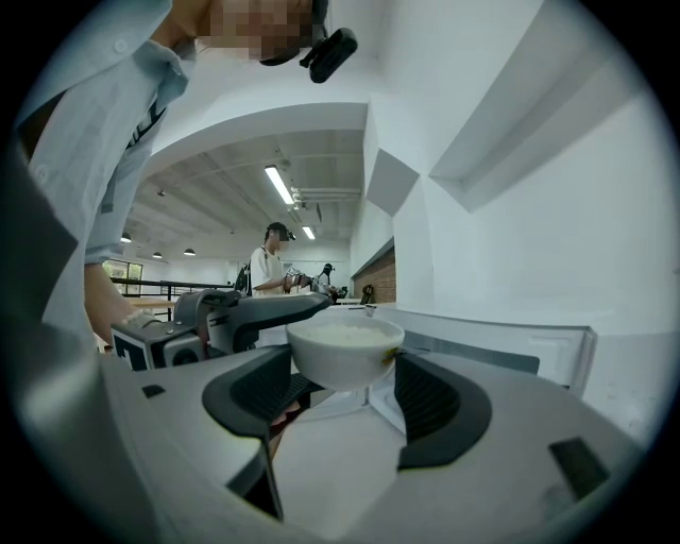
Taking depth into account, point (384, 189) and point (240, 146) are 2.72 m apart.
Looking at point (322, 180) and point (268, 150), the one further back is point (322, 180).
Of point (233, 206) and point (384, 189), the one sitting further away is point (233, 206).
